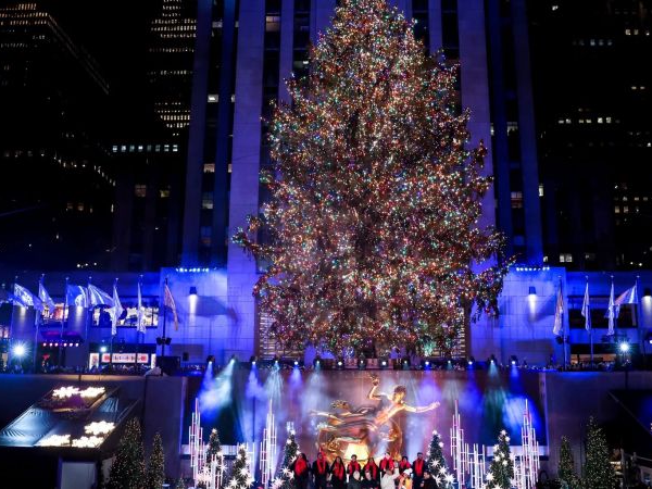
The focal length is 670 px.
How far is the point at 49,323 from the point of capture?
50.8 meters

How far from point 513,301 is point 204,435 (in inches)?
898

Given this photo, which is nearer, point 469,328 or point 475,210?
point 475,210

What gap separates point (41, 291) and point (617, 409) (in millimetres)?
28175

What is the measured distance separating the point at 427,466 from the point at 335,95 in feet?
55.0

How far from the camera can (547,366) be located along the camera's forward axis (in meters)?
38.2

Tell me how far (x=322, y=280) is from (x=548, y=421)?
1140 centimetres

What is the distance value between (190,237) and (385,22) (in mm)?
24586

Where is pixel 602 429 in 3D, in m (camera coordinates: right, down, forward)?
(11.03, 7.39, 26.37)

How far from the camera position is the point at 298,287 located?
31.5m

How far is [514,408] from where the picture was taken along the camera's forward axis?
28027 millimetres

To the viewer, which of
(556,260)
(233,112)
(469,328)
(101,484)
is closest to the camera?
(101,484)

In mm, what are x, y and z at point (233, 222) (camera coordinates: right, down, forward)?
(-6017, -1455, 44102)

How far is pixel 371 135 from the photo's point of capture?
99.2 ft

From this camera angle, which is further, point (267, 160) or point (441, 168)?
point (267, 160)

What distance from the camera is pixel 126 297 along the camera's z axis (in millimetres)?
49459

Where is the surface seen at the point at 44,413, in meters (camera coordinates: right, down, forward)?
(-10.99, 6.60, 26.83)

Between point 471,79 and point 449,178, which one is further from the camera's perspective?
point 471,79

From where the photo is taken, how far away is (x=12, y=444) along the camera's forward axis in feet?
79.9

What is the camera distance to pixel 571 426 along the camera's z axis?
27380 mm

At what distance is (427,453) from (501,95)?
99.8 ft

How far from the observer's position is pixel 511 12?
51120mm

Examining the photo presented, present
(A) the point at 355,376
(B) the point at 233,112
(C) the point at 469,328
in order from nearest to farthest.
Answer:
(A) the point at 355,376 → (C) the point at 469,328 → (B) the point at 233,112
